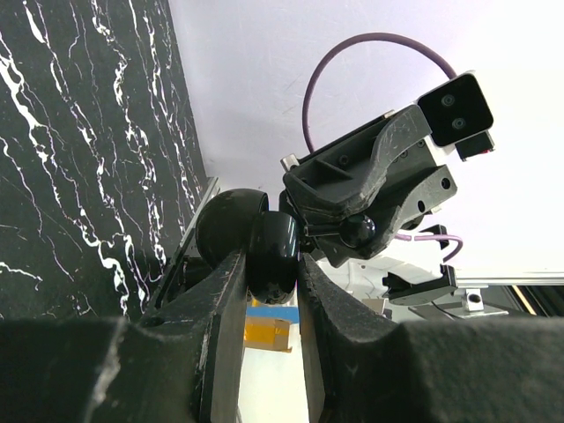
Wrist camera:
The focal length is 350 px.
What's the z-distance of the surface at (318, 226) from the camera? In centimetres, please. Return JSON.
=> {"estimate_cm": 20.6}
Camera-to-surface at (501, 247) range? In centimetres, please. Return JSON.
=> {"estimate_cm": 84.4}
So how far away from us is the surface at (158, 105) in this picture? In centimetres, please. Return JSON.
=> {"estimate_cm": 52.5}
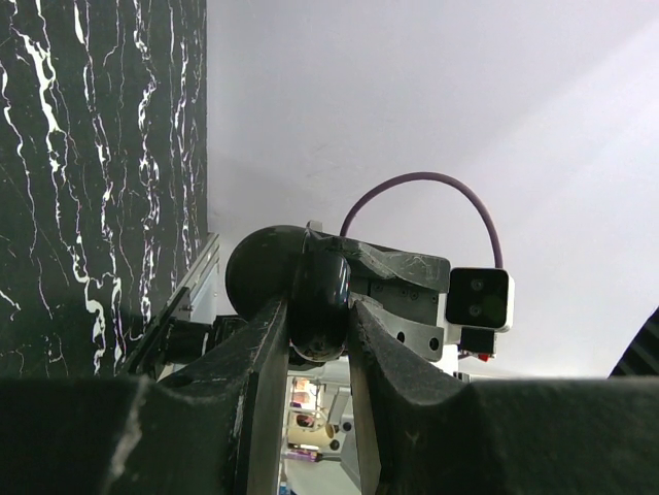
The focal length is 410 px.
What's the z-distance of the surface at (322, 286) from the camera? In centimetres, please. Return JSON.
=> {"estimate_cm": 12.9}
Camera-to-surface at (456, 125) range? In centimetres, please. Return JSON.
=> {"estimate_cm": 69.1}
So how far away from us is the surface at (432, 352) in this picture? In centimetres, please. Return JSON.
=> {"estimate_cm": 25.0}
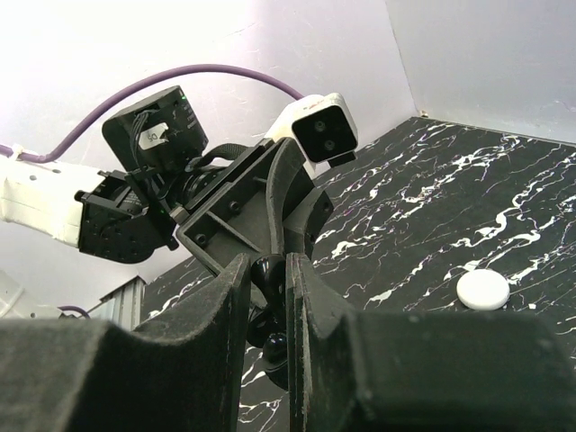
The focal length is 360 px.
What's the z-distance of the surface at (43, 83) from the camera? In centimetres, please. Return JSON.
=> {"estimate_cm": 58.5}
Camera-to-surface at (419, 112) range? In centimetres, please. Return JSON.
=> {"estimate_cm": 82.5}
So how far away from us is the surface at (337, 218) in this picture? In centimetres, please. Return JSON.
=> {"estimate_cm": 62.1}
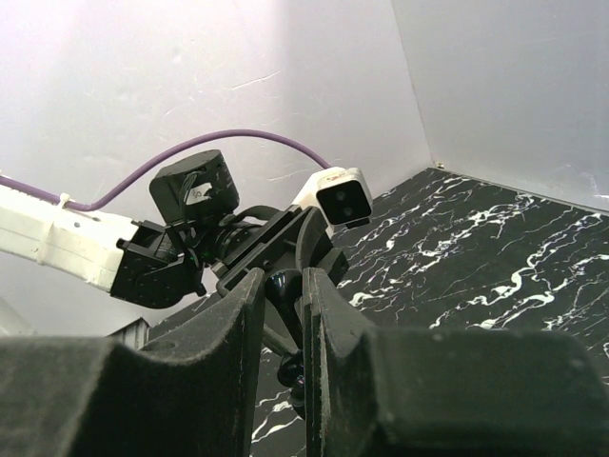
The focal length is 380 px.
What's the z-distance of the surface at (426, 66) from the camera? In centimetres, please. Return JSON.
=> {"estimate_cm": 75.0}
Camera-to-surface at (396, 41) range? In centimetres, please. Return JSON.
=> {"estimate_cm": 77.0}
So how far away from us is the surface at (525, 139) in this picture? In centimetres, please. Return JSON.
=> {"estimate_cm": 62.4}
